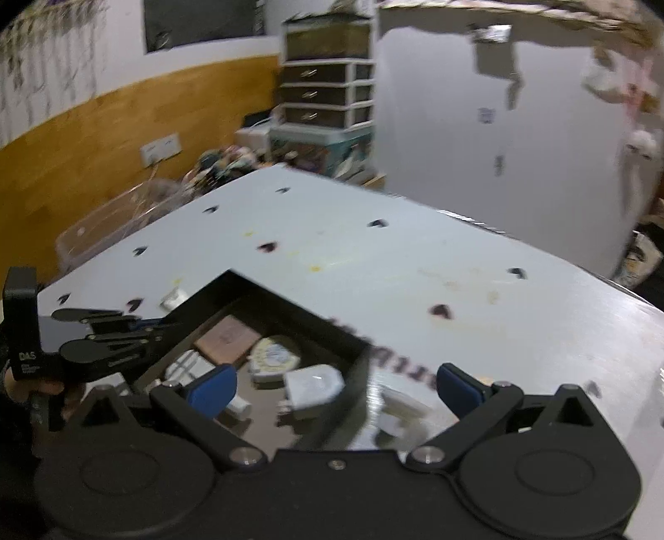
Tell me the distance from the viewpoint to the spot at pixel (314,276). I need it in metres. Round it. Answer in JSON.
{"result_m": 0.45}
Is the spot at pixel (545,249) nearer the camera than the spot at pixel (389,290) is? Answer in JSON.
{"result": false}
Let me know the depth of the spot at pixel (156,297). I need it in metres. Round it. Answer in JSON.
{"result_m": 0.42}
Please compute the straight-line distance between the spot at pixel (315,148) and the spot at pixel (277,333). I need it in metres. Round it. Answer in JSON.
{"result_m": 0.94}
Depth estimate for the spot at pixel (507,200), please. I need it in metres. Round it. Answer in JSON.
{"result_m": 1.03}
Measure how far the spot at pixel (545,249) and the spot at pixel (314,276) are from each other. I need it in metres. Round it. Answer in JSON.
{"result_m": 1.03}
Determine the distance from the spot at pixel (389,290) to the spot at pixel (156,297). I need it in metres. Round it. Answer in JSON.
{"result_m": 0.35}
